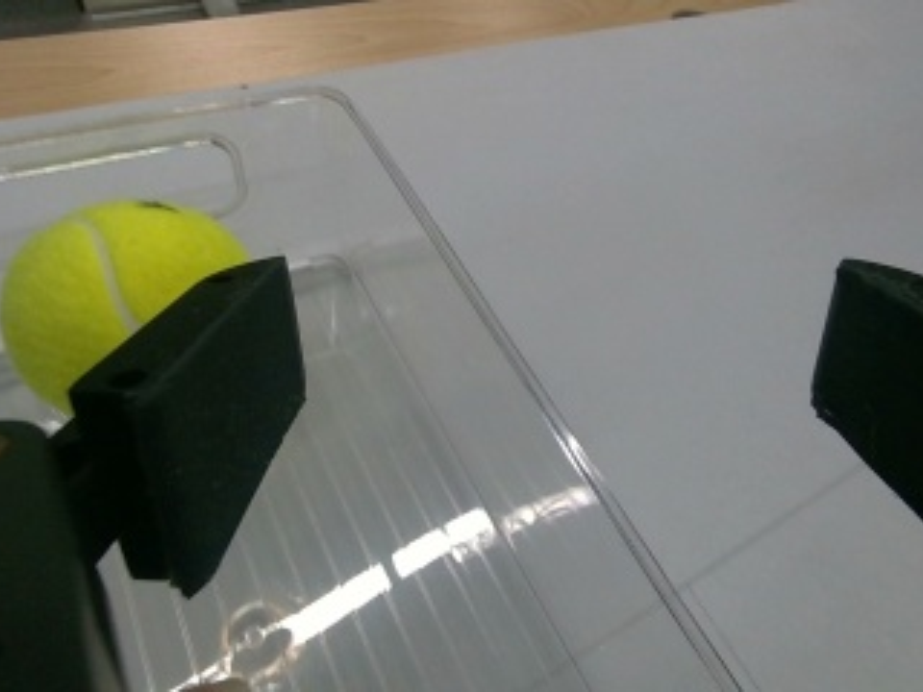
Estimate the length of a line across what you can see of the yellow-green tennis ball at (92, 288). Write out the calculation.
True size ≈ 5.7 cm
Edges: (12, 359), (183, 209)
Apparent size = √((183 − 12)² + (359 − 209)²) = 227 px
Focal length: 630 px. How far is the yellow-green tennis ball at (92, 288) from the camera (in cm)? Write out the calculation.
Depth = focal length × true size ÷ apparent size = 630 × 5.7 ÷ 227 = 15.8 cm
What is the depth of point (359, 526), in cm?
19.2
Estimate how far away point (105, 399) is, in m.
0.06
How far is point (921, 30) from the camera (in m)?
0.52
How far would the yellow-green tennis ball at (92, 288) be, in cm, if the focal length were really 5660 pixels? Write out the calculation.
Depth = focal length × true size ÷ apparent size = 5660 × 5.7 ÷ 227 = 142.1 cm
